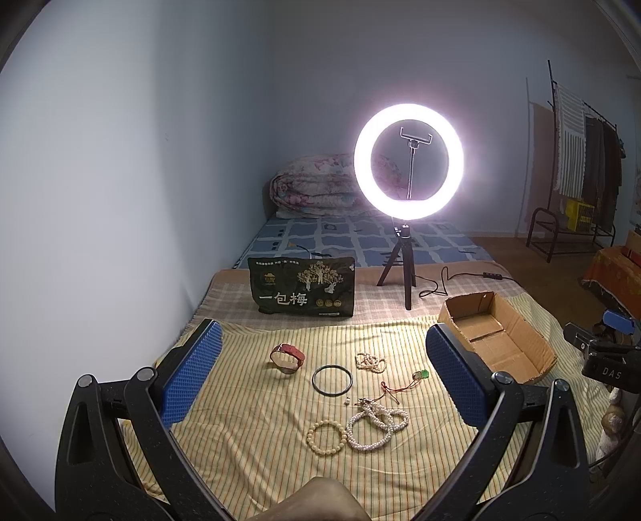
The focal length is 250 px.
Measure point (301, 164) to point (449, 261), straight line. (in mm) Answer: 884
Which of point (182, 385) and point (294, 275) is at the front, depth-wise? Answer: point (182, 385)
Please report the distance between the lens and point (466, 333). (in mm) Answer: 454
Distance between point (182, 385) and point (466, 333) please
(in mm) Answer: 549
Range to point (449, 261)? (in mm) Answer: 816
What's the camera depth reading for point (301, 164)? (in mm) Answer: 1267
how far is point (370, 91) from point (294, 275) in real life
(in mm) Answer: 1506
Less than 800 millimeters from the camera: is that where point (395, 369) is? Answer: Yes.
